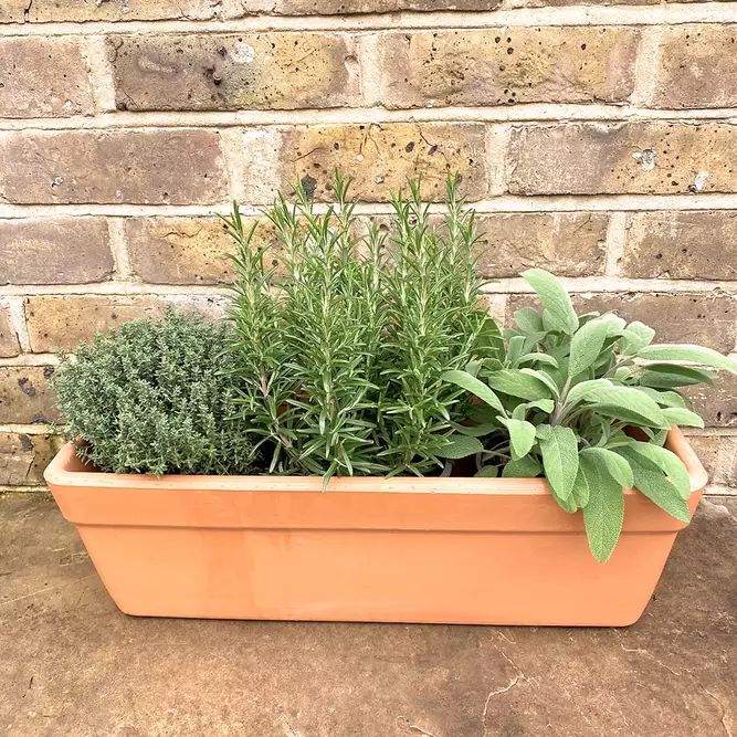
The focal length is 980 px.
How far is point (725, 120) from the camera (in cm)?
83.0
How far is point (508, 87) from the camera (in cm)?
83.1
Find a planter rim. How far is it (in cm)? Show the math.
Position in the image: (469, 486)
Opposite edges: (49, 481), (706, 475)
Size in pixels = sqrt((706 - 49)^2 + (481 - 475)^2) = 657 px
Real size ≈ 48.6 cm
Depth = focal length * real size / size in pixels = 980 * 48.6 / 657 = 72.5 cm
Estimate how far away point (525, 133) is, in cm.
84.4
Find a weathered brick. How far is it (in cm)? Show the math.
Position in the image: (508, 65)
Opposite edges: (385, 70), (632, 61)
Size in pixels = sqrt((632 - 385)^2 + (70 - 61)^2) = 247 px
Real size ≈ 20.7 cm
Depth = focal length * real size / size in pixels = 980 * 20.7 / 247 = 82.1 cm
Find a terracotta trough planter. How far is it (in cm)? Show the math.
Position in the image: (359, 547)
Opposite edges: (81, 534), (664, 560)
Size in pixels = sqrt((664 - 81)^2 + (560 - 534)^2) = 584 px
Real size ≈ 44.6 cm
Depth = focal length * real size / size in pixels = 980 * 44.6 / 584 = 74.8 cm
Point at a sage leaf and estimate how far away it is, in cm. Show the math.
Position in the image: (602, 512)
Opposite edges: (589, 459), (606, 561)
Size in pixels = sqrt((606 - 589)^2 + (561 - 459)^2) = 103 px
Real size ≈ 7.4 cm
Depth = focal length * real size / size in pixels = 980 * 7.4 / 103 = 70.4 cm
